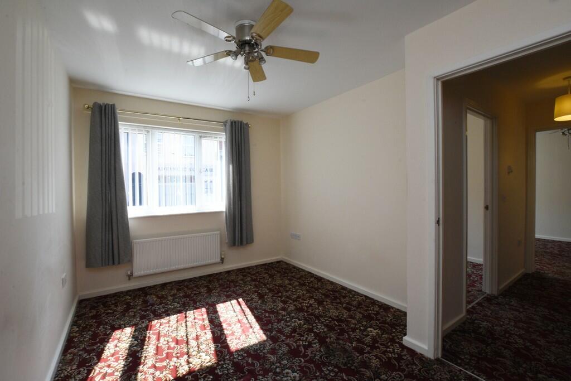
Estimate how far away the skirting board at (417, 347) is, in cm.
180.4
